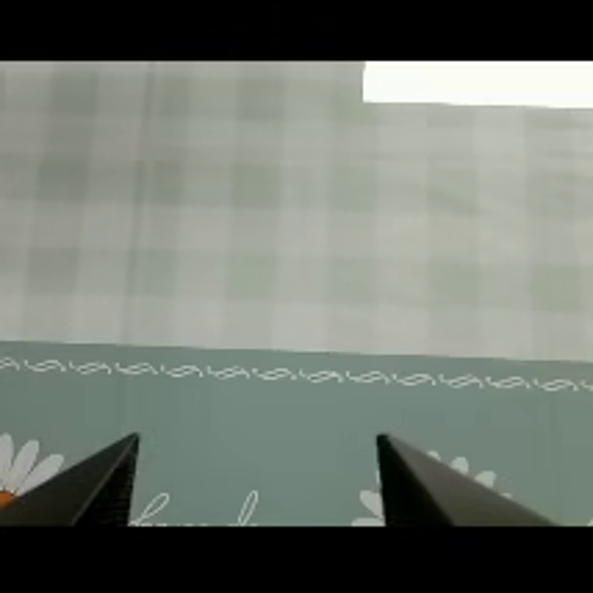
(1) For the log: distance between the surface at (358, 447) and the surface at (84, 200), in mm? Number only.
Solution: 301
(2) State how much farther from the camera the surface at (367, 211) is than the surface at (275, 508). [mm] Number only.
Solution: 71
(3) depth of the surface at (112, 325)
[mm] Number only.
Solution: 497
